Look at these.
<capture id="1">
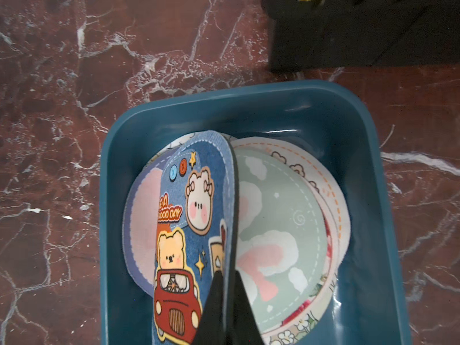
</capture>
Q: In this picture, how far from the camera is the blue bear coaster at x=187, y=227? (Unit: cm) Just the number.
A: 14.6
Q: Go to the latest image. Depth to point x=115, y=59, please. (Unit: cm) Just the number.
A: 27.1
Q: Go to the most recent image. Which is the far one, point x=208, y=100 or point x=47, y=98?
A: point x=47, y=98
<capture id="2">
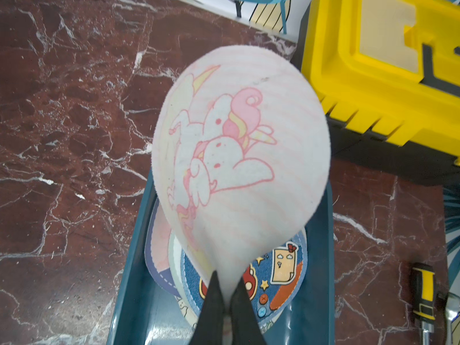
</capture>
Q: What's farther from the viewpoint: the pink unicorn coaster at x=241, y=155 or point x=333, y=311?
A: point x=333, y=311
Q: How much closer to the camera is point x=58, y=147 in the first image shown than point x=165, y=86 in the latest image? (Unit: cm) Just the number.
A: 8.0
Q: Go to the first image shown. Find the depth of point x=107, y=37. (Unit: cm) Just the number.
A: 27.5
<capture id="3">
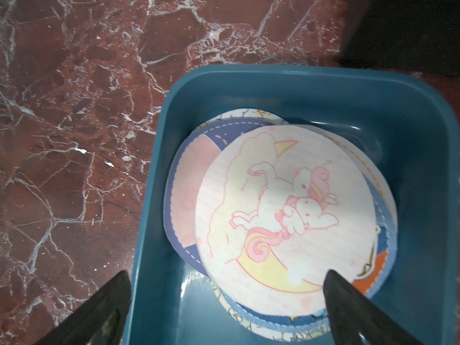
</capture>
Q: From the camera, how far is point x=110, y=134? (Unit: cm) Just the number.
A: 27.8
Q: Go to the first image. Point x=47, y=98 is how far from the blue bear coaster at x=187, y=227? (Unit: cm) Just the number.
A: 30.4
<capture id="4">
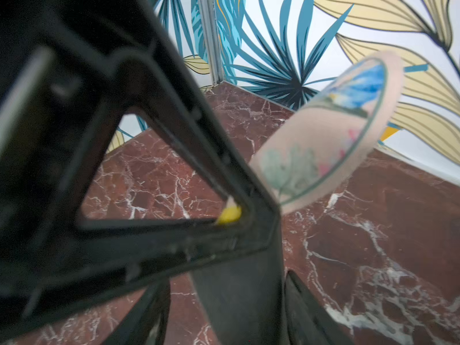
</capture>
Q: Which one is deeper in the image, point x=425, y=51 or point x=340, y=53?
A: point x=340, y=53
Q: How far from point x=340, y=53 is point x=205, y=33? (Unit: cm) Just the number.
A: 39.4
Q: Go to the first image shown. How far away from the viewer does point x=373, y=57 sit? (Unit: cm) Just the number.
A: 21.4
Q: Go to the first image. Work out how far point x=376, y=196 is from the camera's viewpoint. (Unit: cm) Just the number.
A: 16.1
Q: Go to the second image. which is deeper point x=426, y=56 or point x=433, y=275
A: point x=433, y=275
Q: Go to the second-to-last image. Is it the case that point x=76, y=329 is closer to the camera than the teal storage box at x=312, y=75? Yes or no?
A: yes
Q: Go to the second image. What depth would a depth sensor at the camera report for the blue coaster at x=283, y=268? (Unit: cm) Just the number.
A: 28.6
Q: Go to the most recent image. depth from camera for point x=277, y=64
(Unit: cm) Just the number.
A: 50.3
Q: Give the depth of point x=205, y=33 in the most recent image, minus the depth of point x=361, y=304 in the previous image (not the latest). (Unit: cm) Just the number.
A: 51.2
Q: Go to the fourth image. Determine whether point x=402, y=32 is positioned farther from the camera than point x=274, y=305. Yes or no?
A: yes
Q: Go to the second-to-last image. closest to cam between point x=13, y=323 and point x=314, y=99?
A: point x=314, y=99
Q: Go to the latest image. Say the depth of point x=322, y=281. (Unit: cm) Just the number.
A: 27.8
